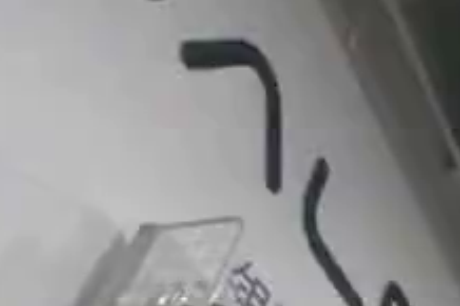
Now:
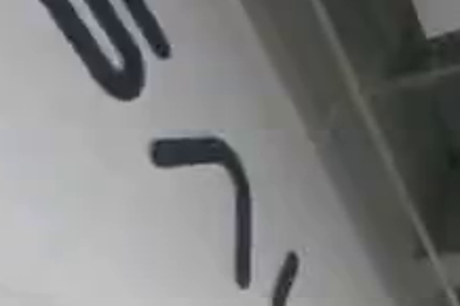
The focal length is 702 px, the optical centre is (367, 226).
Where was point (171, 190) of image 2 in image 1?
[201, 94]
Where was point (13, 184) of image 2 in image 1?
[48, 83]
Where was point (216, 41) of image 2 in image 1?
out of view
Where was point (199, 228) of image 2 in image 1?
[230, 132]
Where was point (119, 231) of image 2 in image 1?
[152, 132]
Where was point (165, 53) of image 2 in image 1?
out of view
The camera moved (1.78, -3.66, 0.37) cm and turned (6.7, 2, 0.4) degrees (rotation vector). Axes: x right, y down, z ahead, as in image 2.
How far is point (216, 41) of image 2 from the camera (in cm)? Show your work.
In image 1: out of view, so can't triangulate
Depth by eye ~ 224.7 cm
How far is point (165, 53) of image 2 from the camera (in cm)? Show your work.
In image 1: out of view, so can't triangulate
Depth by eye ~ 201.1 cm
